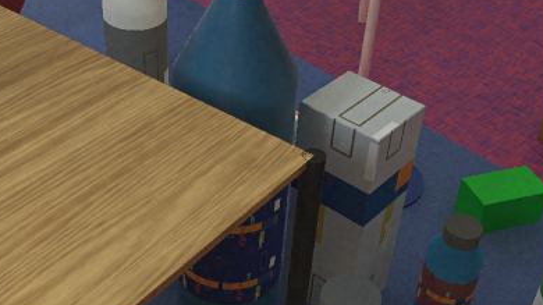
Of the two, point (500, 301) and point (365, 163), which is closest to the camera? Reply in plain English. Between point (500, 301) and point (365, 163), the one closer to the camera is point (365, 163).
How far is point (357, 123) from where the picture was taken? Roughly is fine. Reply in plain English. The camera sees point (357, 123) at a depth of 22 in.
Could you estimate how far point (32, 151) is from the camera? Roughly is fine. Reply in plain English. The distance from the camera to point (32, 151) is 16 in.
